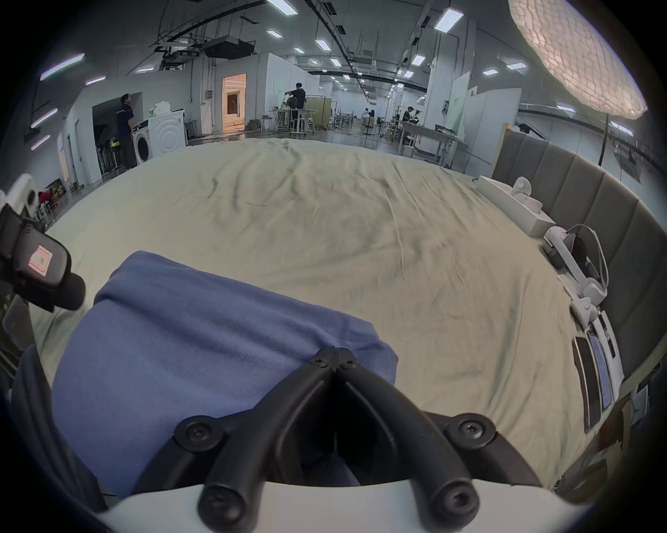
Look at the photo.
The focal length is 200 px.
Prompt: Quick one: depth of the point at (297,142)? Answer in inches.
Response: It's 30.0 inches away.

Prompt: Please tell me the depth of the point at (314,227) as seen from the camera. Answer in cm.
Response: It's roughly 24.8 centimeters from the lens.

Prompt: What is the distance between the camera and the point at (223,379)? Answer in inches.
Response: It's roughly 4.3 inches from the lens.

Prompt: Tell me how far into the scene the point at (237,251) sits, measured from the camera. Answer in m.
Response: The depth is 0.200 meters.

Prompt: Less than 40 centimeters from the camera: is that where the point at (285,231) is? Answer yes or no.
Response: Yes.

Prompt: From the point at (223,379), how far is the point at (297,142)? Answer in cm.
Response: 91.3 centimeters or so.

